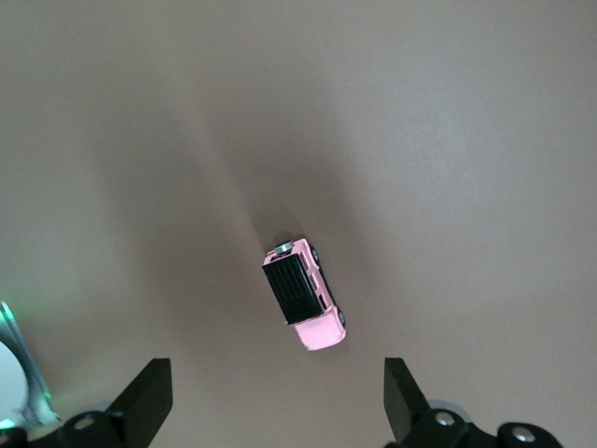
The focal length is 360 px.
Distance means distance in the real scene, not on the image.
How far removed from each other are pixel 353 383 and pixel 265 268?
0.611 ft

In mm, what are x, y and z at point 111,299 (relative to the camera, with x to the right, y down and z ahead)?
(-255, 95, 483)

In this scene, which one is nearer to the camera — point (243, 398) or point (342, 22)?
point (342, 22)

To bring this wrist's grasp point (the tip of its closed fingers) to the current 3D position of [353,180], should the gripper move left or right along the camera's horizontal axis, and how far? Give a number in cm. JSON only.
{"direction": "right", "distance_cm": 6.6}

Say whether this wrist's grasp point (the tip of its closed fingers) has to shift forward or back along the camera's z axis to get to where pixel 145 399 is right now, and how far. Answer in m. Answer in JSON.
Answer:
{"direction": "back", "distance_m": 0.039}

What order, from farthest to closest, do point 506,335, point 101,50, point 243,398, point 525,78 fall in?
point 243,398 → point 101,50 → point 506,335 → point 525,78

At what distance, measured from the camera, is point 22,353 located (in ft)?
1.723

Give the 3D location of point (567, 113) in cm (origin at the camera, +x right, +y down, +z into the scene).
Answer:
(24.9, -10.7, 33.5)

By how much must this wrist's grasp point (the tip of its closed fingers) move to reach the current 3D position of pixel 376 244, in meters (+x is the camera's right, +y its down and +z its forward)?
(0.093, -0.045, 0.233)

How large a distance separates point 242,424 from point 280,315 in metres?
0.171

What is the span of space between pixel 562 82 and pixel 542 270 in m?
0.181

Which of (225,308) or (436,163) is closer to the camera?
(436,163)

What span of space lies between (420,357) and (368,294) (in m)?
0.095

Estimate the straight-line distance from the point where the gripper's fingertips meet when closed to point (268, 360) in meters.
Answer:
0.310

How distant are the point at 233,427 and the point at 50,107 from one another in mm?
472

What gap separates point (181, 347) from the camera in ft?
1.562

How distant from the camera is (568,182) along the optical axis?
0.346m

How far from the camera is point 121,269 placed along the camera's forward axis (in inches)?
18.52

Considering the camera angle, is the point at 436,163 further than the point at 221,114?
No

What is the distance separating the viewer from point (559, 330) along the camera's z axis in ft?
1.232

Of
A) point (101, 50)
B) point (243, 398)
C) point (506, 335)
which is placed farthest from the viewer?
point (243, 398)

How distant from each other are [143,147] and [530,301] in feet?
1.526

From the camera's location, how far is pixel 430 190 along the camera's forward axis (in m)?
0.374

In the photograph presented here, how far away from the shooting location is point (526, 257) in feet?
1.207

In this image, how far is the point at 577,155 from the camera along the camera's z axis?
13.39 inches

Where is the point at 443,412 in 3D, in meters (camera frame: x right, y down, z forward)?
(0.042, 0.054, 0.106)

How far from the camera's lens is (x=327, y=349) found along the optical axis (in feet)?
1.427
